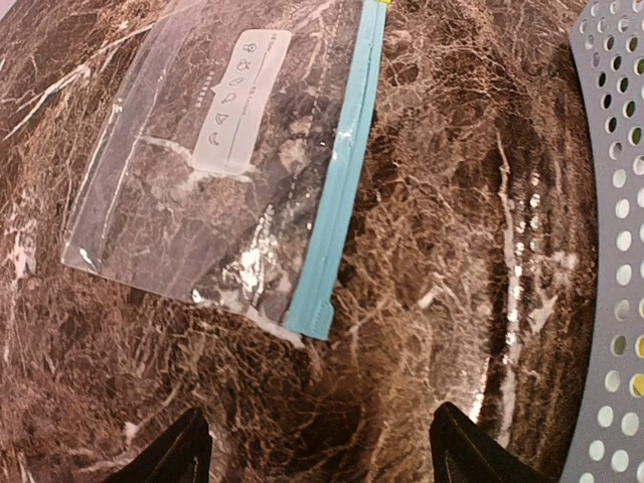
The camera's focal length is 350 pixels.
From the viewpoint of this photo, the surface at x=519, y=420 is 117 millimeters away.
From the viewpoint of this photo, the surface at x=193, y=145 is 150 millimeters away.
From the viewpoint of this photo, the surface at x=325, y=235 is 135 millimeters away.
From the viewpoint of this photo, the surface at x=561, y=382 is 119 millimeters away.
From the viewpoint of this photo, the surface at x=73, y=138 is 156 millimeters away.
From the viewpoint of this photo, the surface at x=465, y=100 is 149 millimeters away.
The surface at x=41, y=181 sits 152 millimeters from the camera.
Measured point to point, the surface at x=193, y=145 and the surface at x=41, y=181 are 100 millimeters apart.
